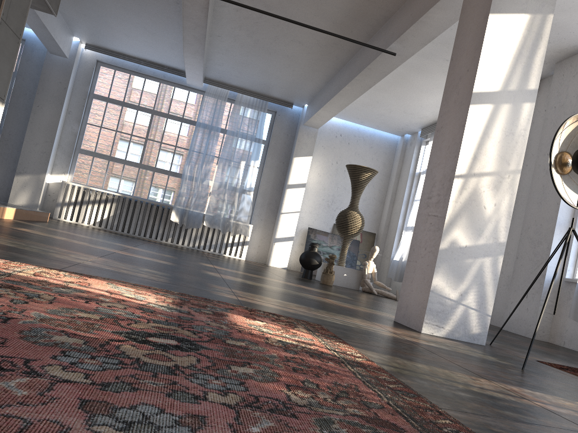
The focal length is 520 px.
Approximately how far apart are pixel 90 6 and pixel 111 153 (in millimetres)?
3470

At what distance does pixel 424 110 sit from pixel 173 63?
18.5 ft

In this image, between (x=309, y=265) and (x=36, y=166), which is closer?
(x=309, y=265)

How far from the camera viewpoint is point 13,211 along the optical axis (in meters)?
7.56

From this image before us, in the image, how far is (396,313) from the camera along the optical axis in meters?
4.70

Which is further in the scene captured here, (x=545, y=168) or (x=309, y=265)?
(x=309, y=265)

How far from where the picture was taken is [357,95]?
377 inches

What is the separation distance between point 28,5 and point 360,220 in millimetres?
6287

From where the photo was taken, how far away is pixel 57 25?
1050cm

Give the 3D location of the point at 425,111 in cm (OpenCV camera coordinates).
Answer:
(289, -224, 1110)

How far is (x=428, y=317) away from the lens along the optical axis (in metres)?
4.17

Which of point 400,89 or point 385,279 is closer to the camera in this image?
point 400,89

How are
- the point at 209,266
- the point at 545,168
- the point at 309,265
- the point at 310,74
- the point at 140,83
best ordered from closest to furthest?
the point at 209,266
the point at 545,168
the point at 309,265
the point at 310,74
the point at 140,83

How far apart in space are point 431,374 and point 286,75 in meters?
9.42

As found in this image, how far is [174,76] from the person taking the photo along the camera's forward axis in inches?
497

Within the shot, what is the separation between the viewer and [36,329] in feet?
5.04

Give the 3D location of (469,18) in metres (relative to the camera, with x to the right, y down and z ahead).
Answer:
(1.62, -1.78, 4.71)

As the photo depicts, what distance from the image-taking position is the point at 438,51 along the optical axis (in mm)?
8162

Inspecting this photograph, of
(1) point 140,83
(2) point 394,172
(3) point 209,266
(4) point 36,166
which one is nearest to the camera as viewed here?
(3) point 209,266

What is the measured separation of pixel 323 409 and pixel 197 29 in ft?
26.0

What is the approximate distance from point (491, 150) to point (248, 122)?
893 centimetres

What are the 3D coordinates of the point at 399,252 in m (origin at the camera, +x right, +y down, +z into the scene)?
(2.50, 0.81, 11.78)

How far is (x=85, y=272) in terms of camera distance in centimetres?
324
